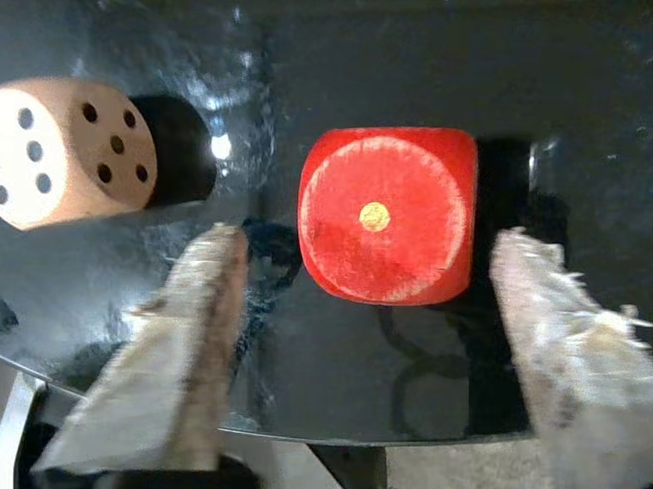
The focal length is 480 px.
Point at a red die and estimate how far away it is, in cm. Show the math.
Location: (387, 189)
Edge pixels: (384, 303), (389, 127)
Size in the image = √((389 - 384)² + (303 - 127)²) = 176 px
Real size ≈ 4.9 cm
Distance from the camera = focal length · real size / size in the image = 480 · 4.9 / 176 = 13.4 cm
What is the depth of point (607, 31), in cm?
15.4
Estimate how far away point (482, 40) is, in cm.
16.6
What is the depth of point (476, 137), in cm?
17.2
